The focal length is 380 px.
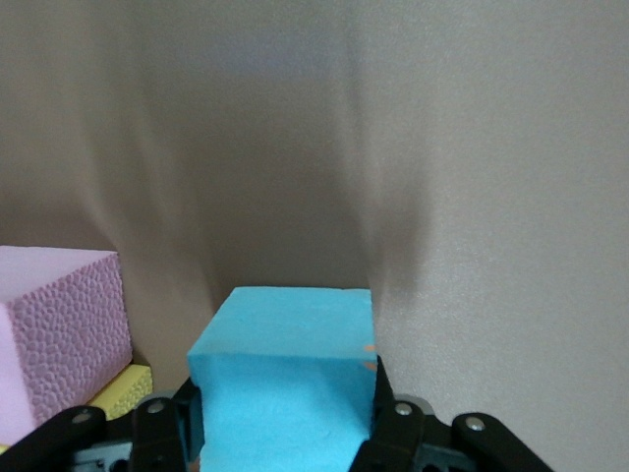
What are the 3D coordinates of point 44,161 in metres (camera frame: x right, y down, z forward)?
(-0.125, -0.036, 0.172)

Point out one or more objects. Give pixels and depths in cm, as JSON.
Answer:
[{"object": "light blue block", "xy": [285, 380], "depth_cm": 11.8}]

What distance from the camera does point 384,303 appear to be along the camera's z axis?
0.172 m

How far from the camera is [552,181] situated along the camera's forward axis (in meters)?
0.150

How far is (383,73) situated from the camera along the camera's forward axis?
0.482ft

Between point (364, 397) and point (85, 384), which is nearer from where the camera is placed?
point (364, 397)

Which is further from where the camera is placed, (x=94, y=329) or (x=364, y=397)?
(x=94, y=329)

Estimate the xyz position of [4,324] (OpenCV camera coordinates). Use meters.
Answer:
(-0.105, 0.028, 0.127)

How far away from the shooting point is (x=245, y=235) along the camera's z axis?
0.559 feet

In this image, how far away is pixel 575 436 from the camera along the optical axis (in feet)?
0.584

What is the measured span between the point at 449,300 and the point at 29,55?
20.9cm

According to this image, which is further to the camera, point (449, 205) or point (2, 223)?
point (2, 223)

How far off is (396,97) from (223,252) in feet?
0.325

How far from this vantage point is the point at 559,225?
0.507ft

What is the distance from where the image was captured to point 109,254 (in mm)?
176

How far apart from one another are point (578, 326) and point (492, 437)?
9.4 centimetres

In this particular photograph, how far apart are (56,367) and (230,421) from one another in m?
0.077

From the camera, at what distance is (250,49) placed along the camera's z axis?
15.0cm
